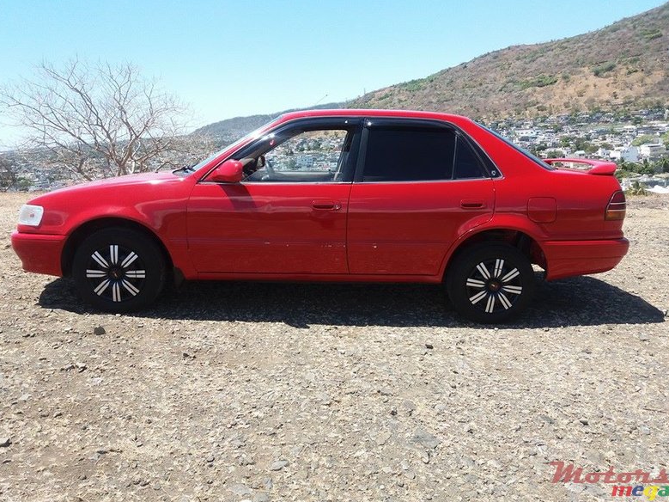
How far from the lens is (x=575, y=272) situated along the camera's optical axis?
4.14m

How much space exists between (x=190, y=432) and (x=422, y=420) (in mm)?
1242

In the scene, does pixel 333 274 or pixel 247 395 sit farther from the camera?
pixel 333 274

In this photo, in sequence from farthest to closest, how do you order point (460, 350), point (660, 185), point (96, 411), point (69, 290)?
1. point (660, 185)
2. point (69, 290)
3. point (460, 350)
4. point (96, 411)

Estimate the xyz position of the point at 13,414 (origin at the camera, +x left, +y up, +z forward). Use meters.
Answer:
(1.74, -0.89, 2.78)

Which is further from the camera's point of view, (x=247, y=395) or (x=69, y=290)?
(x=69, y=290)

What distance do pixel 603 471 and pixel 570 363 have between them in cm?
118

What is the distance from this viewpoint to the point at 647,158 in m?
19.5

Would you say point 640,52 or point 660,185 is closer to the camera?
point 660,185

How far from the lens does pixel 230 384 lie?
124 inches

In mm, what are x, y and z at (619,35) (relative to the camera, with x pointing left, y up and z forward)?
(-38611, 29133, 69081)

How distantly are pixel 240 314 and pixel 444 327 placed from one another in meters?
1.68

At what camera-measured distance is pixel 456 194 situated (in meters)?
3.97

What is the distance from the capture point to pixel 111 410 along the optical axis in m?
2.86

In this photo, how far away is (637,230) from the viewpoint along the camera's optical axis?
7.61 m

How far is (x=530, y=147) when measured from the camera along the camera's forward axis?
67.8ft

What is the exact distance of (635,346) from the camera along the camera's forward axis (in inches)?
149

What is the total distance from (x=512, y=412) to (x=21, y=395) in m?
2.82

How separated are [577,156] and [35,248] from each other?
20.0 metres

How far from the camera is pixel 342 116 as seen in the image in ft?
13.8

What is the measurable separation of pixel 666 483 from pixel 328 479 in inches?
61.1

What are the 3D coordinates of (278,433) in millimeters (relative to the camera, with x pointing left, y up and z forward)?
(290, -950, 2666)

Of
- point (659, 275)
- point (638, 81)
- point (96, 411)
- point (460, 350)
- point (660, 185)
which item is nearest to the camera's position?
point (96, 411)
